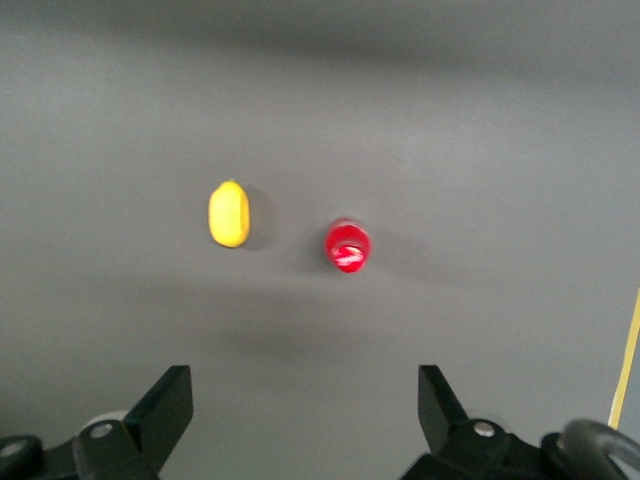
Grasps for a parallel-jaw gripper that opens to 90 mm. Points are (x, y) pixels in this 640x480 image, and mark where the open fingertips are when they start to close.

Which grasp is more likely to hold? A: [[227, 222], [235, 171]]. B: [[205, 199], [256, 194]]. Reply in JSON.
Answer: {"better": "B", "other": "finger_hits_object"}

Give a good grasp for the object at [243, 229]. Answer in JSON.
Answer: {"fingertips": [[208, 191], [259, 233]]}

